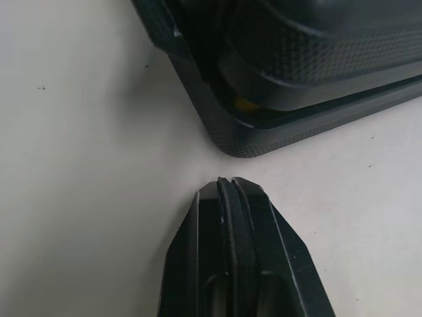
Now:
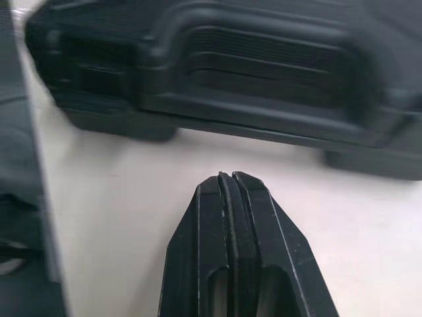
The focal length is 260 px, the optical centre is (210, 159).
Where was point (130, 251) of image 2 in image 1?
[49, 183]
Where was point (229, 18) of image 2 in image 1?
out of view
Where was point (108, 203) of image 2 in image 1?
[23, 122]
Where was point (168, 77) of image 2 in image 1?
moved
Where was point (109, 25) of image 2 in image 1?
out of view
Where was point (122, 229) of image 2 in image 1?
[41, 155]
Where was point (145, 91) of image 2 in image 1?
moved
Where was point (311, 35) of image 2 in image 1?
out of view
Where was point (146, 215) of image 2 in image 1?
[76, 139]
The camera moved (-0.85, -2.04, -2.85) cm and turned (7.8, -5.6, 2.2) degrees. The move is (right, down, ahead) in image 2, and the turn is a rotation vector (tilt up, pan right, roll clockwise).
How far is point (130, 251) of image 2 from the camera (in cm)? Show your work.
Same point in image 1: (49, 183)
Lens distortion: small
With the camera's turn undone = (49, 183) rotated by (-7.8, 5.6, -2.2) degrees = (81, 223)
Parallax in x = 81 - 130 = -49 px
Pixels from centre = 81 - 210 = -129 px
Depth = (focal length · move right - pixels from centre · move ahead) / parallax = (260 · (-0.85) - (-129) · (-2.85)) / (-49) = (-221 - 367.65) / (-49) = -588.65 / (-49) = 12.0 cm
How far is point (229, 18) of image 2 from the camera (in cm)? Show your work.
Same point in image 1: out of view, so can't triangulate
Estimated depth ≈ 12.9 cm
